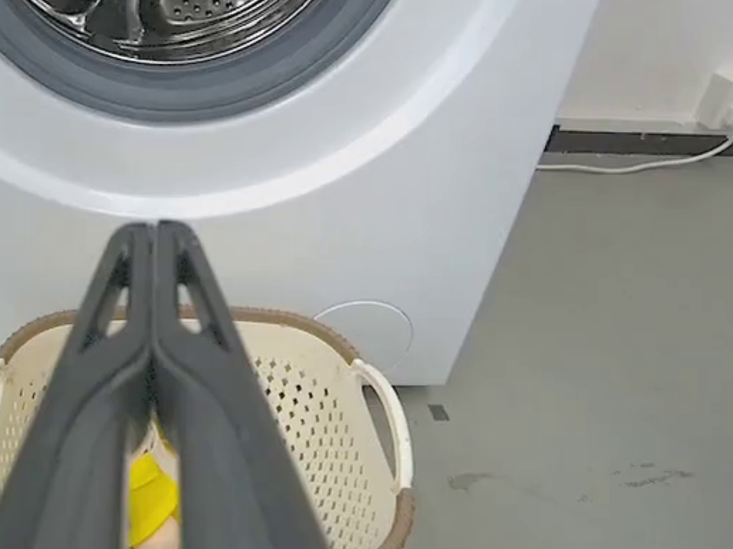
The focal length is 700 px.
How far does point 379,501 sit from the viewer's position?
0.52m

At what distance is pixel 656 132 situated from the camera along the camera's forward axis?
4.326 ft

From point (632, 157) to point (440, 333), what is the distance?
0.76 m

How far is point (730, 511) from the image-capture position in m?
0.77

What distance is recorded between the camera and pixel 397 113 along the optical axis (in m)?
0.56

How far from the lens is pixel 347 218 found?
594mm

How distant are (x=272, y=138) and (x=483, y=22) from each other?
0.573ft

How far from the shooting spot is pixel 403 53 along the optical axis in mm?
533

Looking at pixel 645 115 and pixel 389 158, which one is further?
pixel 645 115

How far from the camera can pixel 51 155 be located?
1.641 feet

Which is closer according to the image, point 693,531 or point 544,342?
point 693,531

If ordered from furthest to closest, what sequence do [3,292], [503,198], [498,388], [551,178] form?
[551,178] > [498,388] > [503,198] > [3,292]

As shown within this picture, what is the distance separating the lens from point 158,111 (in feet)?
1.67

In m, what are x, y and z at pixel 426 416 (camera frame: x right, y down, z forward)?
(0.054, 0.146, 0.775)

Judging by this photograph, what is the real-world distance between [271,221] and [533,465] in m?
0.37

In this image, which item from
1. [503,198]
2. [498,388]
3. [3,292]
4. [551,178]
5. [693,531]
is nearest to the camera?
[3,292]

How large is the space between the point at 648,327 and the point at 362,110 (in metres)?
0.57

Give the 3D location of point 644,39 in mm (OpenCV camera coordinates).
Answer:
(428, -375, 1211)

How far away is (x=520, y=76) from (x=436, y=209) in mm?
126

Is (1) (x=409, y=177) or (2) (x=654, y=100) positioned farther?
(2) (x=654, y=100)

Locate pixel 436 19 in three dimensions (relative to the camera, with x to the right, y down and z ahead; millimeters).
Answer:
(50, -186, 523)

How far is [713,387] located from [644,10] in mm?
598

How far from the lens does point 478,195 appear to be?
61.4 cm
